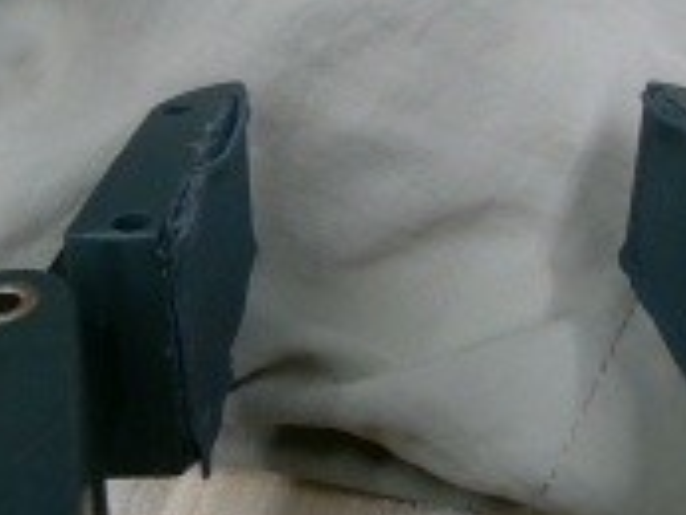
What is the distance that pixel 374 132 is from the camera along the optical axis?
10.4 cm

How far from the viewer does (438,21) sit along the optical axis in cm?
10.7

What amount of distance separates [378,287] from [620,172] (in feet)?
0.108

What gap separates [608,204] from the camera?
0.339 ft

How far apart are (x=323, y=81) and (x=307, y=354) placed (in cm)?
3.4

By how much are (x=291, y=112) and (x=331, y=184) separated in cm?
1.0

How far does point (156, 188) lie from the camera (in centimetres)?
8.0

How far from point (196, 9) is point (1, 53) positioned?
27 millimetres

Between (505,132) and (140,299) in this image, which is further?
(505,132)

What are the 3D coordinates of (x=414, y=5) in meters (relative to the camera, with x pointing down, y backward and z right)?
(-0.032, -0.107, 0.009)

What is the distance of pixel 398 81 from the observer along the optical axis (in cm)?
10.5

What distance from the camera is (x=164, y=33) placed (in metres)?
0.114

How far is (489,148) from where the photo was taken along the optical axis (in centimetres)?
10.3

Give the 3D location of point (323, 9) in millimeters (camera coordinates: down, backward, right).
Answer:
(-32, -108, -2)

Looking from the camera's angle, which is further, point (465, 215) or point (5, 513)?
point (465, 215)

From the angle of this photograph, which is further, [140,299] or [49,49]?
[49,49]

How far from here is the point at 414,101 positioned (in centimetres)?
10.4

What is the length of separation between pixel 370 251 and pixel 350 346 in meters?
0.012

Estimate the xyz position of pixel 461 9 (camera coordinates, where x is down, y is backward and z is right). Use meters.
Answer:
(-0.032, -0.107, 0.015)

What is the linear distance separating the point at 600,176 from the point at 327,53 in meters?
0.037

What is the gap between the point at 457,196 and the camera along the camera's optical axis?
0.337 ft
